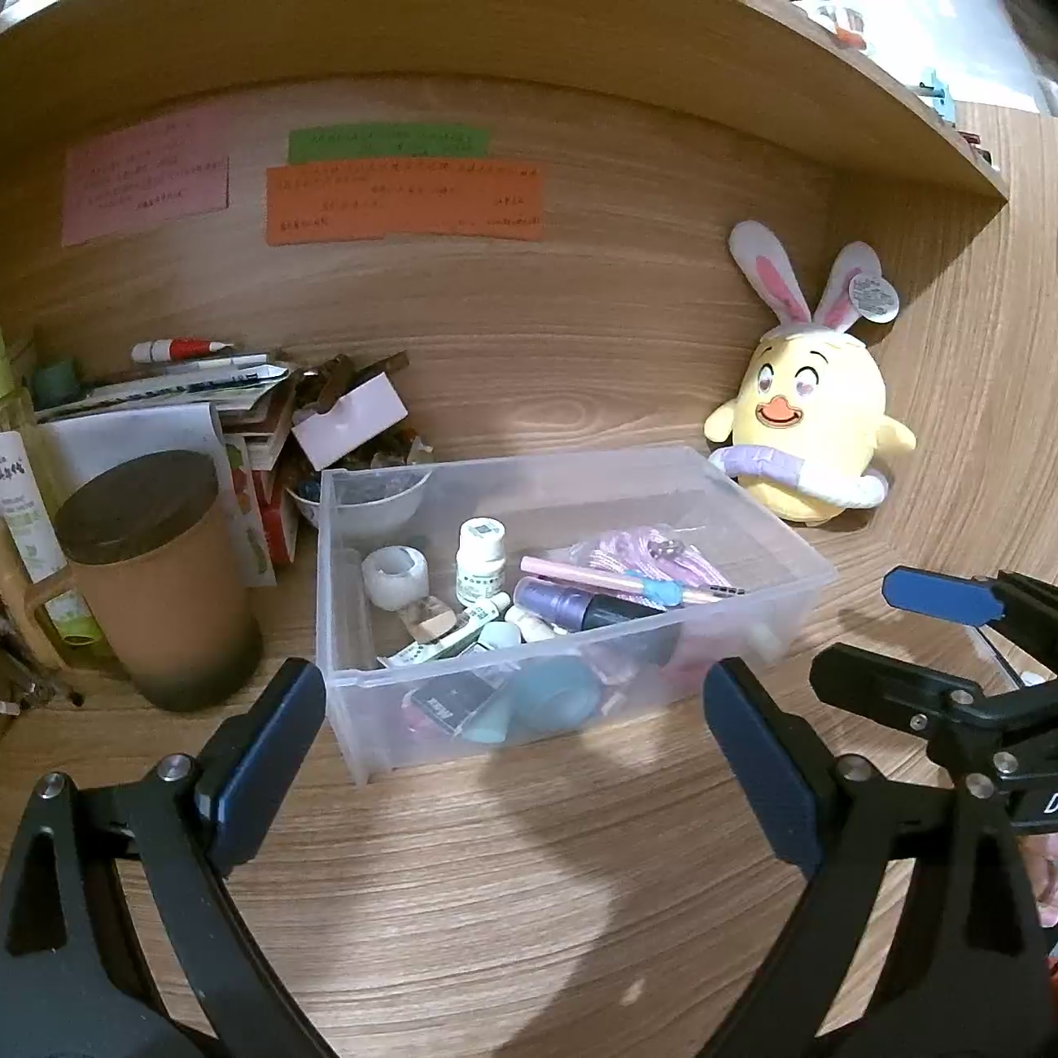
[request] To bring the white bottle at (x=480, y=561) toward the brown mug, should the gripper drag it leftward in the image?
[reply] yes
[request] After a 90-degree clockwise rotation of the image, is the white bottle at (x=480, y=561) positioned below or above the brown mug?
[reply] below
